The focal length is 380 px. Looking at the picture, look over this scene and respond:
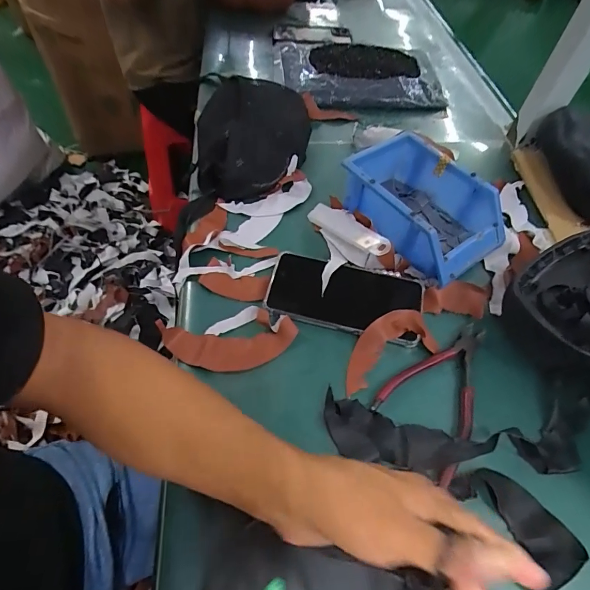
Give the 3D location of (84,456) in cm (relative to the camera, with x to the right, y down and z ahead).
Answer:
(-24.1, 18.6, 44.2)

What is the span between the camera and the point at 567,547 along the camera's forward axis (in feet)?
0.95

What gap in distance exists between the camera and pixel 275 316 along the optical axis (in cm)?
40.5

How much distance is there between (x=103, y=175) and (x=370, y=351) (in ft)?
5.39

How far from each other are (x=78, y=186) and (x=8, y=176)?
0.799 ft

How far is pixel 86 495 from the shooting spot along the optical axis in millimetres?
404

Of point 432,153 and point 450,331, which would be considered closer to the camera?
point 450,331

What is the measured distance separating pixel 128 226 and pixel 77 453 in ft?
3.63

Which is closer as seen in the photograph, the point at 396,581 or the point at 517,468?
the point at 396,581

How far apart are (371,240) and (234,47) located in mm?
664

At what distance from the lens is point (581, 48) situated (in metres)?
0.51

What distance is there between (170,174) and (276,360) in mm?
1082

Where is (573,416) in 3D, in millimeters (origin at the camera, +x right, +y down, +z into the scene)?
(263, 115, 364)

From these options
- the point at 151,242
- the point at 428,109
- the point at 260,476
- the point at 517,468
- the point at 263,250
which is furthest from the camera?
the point at 151,242

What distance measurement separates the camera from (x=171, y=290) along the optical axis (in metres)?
1.03

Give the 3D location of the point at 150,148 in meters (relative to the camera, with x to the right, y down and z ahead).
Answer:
(-0.468, -0.473, 1.241)

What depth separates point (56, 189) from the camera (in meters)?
1.52

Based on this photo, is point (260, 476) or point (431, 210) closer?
point (260, 476)

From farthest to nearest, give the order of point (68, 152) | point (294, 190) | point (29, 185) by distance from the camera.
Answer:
point (68, 152), point (29, 185), point (294, 190)

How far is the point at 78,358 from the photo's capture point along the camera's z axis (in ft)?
0.86

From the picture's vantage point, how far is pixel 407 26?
1.06 m

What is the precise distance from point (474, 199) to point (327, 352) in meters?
0.26

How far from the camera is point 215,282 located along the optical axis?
427 mm
